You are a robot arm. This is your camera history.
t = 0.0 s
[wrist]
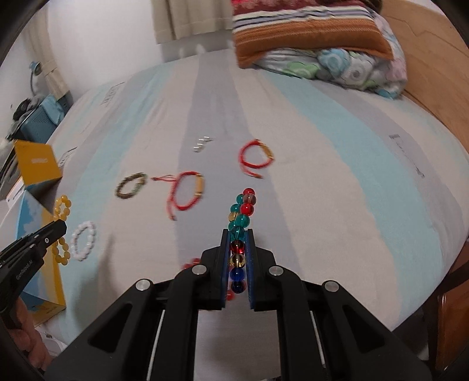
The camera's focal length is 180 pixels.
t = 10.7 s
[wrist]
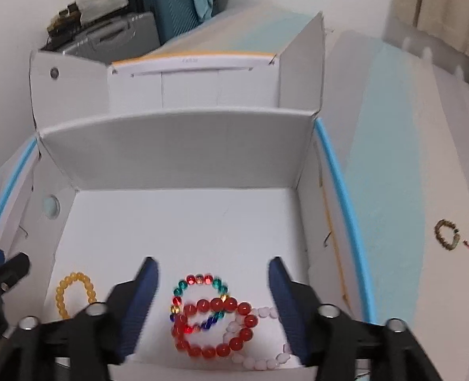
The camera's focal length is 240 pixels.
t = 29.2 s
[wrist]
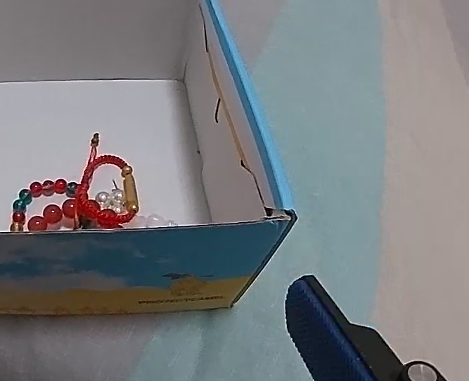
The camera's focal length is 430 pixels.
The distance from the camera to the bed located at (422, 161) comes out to 0.405 meters.
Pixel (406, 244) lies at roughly 0.342 meters from the camera.
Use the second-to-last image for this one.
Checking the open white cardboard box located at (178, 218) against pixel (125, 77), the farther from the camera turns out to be pixel (125, 77).
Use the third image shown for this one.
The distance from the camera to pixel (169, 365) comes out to 0.251 meters.
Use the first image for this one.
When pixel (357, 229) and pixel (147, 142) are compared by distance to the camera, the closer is pixel (357, 229).
